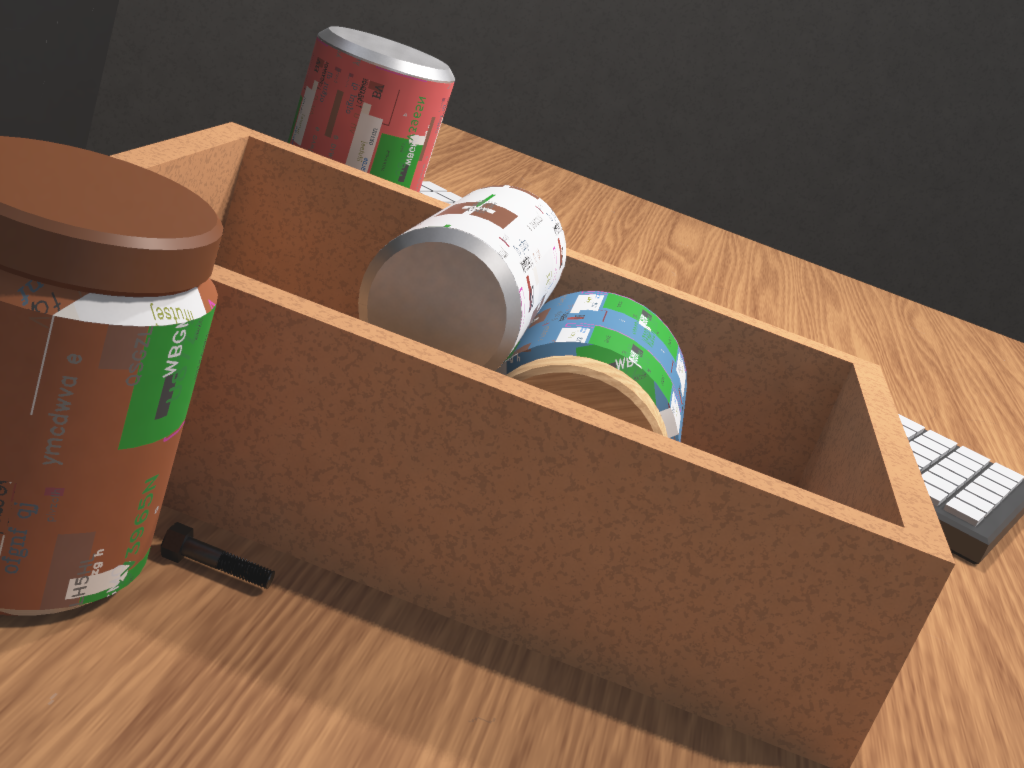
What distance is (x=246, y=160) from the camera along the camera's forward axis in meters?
0.56

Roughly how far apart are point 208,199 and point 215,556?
0.21m

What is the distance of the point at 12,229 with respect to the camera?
286 mm

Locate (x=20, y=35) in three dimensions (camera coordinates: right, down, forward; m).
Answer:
(-0.411, -0.292, 1.084)

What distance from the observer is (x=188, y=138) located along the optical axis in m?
0.52

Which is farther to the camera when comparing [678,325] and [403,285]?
[678,325]

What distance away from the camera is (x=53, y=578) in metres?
0.32

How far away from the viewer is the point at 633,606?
384 mm

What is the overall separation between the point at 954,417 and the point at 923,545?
48.3cm

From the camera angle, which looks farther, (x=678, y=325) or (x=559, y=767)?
(x=678, y=325)

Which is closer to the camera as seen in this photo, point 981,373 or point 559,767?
point 559,767

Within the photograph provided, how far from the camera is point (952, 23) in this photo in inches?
154.38

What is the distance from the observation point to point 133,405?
0.31 m

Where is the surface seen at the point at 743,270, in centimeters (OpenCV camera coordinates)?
(18.4, -9.0, 102.7)

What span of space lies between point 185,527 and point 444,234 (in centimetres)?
11.8

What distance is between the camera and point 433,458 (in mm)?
381

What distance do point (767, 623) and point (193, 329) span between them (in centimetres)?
18.5
